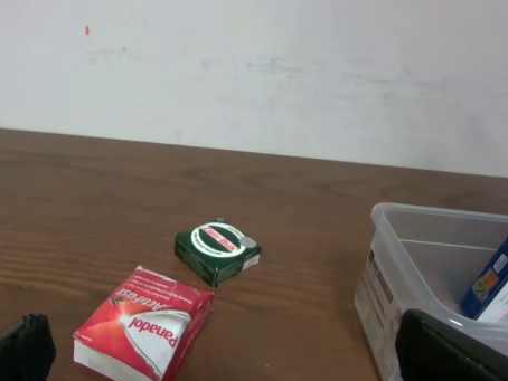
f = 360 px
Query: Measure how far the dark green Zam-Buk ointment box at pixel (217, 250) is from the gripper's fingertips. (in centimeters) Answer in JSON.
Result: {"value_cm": 25}
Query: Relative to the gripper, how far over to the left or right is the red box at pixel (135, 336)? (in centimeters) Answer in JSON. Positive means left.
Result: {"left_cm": 5}
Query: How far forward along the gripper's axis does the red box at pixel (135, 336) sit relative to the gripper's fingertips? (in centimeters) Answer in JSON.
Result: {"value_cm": 11}
